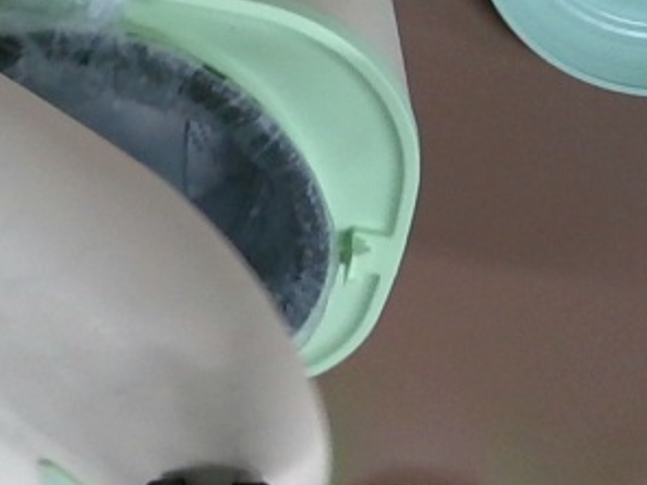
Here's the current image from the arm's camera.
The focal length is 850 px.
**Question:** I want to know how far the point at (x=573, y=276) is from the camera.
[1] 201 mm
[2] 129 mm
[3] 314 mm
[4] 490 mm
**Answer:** 4

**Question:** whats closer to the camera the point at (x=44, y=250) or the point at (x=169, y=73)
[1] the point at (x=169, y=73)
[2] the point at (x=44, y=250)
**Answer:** 2

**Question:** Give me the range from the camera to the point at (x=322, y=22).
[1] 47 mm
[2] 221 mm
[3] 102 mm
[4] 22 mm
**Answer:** 2

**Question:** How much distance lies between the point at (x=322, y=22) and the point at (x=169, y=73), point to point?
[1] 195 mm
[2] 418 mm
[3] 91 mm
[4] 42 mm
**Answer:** 4

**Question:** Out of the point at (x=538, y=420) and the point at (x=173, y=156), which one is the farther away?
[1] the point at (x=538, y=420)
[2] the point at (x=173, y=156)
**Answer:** 1

